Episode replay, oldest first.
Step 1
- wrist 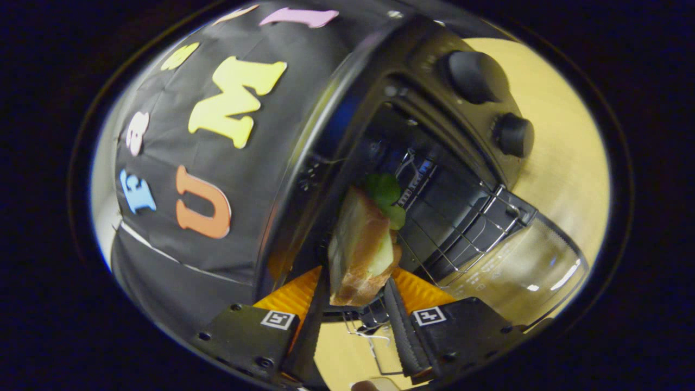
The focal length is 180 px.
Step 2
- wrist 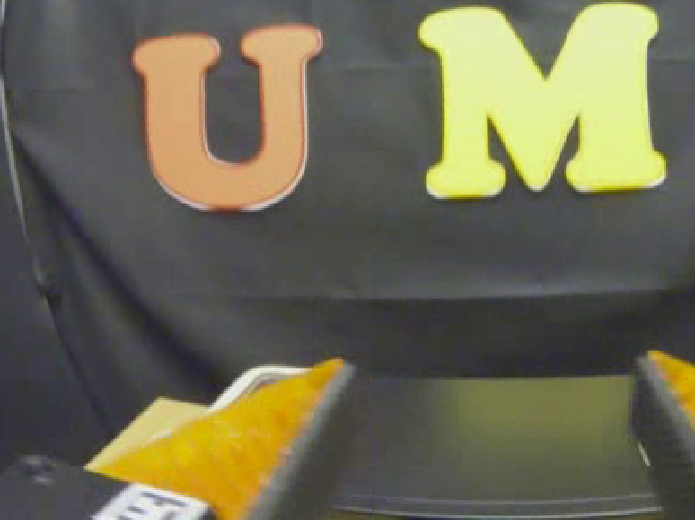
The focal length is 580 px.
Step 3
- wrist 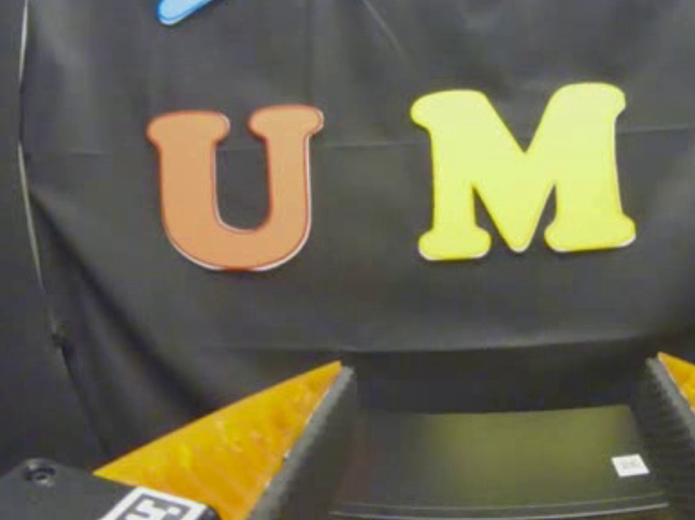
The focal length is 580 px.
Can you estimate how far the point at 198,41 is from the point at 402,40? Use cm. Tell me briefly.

It's about 37.0 cm.

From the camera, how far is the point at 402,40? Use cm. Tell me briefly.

It's roughly 86.2 cm from the lens.

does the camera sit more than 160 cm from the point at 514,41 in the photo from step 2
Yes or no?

No.

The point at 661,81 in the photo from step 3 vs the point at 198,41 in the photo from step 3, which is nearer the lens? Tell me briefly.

The point at 661,81 in the photo from step 3, by the look of it.

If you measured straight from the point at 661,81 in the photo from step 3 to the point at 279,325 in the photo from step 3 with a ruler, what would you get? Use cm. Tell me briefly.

77.8 cm

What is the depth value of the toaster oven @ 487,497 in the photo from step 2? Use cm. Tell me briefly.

Somewhere near 41.5 cm.

